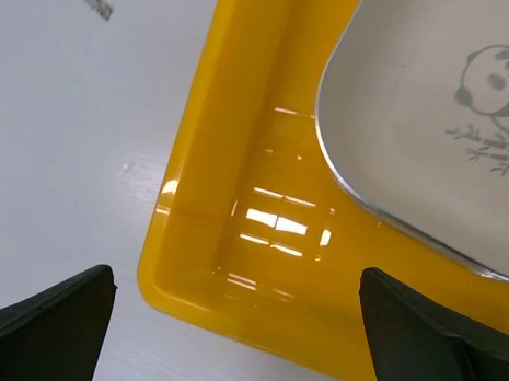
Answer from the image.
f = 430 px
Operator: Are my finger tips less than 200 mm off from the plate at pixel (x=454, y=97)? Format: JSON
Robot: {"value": true}
